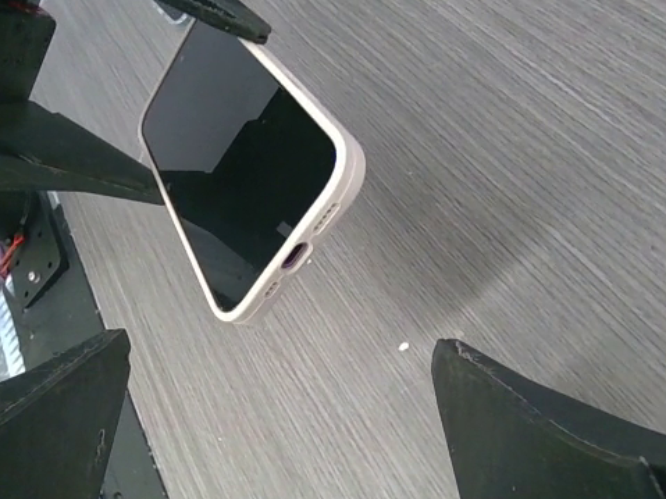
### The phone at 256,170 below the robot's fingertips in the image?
No.

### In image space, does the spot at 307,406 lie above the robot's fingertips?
No.

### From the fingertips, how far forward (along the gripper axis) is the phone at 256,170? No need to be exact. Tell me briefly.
7 cm ahead.

